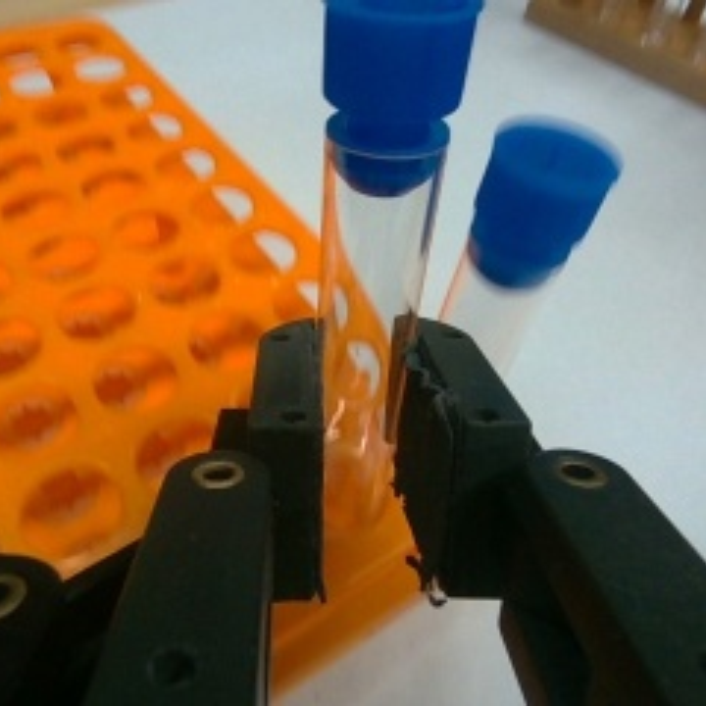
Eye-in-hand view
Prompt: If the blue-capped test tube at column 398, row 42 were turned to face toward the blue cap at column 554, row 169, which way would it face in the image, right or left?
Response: Right.

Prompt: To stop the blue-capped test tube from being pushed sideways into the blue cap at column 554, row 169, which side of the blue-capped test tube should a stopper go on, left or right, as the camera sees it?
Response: Right.

